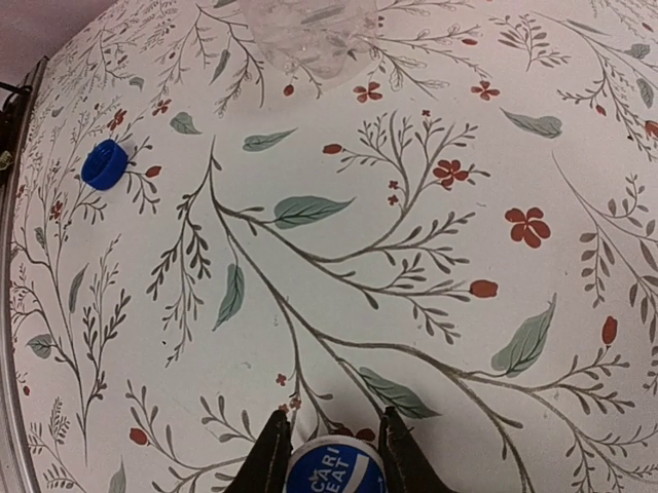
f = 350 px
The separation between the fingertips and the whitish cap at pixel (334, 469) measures 0.02 meters.
